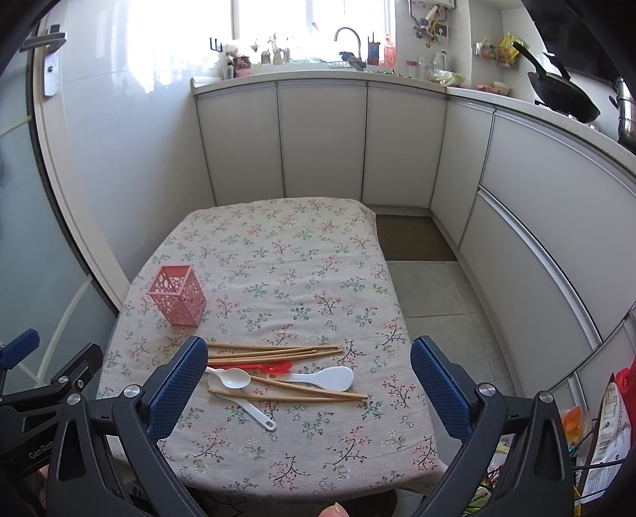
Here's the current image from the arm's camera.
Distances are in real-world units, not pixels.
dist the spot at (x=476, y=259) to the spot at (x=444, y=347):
387 millimeters
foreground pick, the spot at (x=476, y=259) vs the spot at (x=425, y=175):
The spot at (x=476, y=259)
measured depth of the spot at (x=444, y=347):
708 millimeters
